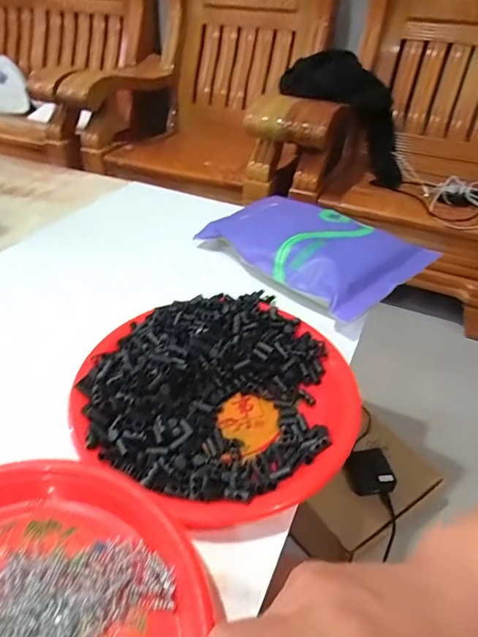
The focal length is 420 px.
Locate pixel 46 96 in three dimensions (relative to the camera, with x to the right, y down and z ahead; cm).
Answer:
(-61.6, -71.2, 133.7)

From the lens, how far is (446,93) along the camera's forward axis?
4.743 ft

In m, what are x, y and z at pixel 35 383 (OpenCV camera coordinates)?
(-0.309, 0.099, 0.635)

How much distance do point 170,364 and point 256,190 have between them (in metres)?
1.02

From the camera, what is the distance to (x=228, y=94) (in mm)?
1782

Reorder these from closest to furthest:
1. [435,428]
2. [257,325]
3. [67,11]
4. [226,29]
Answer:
[257,325] → [435,428] → [226,29] → [67,11]

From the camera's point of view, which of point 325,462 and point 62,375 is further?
point 62,375

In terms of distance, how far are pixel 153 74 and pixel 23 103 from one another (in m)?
0.69

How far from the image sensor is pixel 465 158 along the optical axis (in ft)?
5.15

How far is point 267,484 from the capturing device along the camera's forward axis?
0.32 m

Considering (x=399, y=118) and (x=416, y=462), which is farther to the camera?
(x=399, y=118)

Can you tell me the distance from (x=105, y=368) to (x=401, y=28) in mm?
1682

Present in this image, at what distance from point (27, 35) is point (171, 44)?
2.377ft

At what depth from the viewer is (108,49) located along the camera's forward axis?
180.1cm

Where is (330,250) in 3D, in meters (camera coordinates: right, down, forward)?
(0.120, -0.090, 0.548)

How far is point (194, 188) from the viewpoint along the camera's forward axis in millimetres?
1372

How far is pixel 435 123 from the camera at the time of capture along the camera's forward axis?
61.59 inches

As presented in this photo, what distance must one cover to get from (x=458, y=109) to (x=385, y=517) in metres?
1.47

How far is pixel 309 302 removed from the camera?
52.7cm

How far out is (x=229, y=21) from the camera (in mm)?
1477

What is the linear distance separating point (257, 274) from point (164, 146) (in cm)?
130.7

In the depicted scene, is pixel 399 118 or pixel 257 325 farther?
pixel 399 118

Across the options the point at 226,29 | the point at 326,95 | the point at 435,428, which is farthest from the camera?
the point at 226,29
